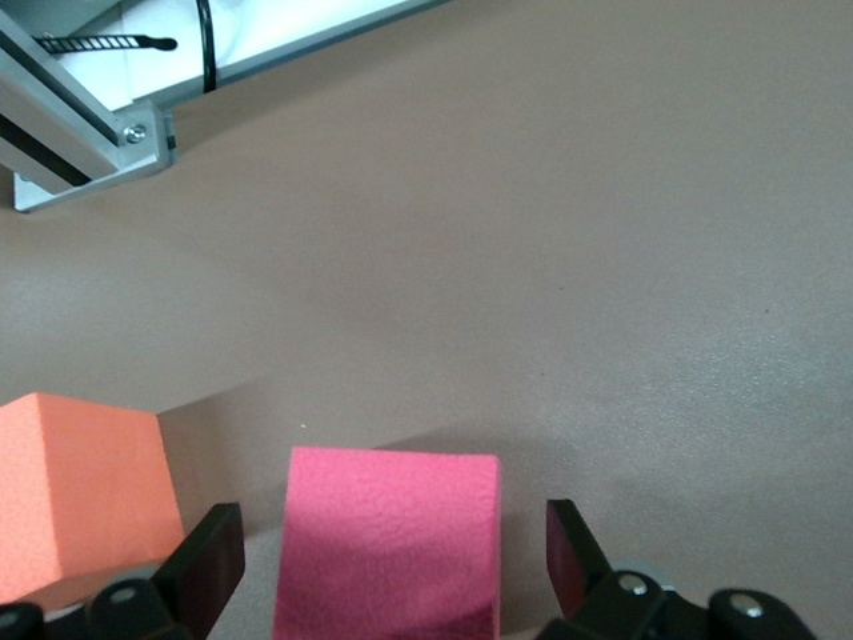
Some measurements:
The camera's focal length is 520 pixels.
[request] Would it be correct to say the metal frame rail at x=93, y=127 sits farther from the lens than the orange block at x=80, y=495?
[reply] yes
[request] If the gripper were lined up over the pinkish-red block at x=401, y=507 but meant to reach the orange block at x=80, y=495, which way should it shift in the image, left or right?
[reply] left
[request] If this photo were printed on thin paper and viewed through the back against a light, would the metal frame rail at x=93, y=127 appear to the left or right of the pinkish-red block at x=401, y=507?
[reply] right
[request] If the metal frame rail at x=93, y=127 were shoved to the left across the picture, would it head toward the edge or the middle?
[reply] the edge
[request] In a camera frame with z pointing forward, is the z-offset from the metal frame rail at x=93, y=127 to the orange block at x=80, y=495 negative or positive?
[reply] negative
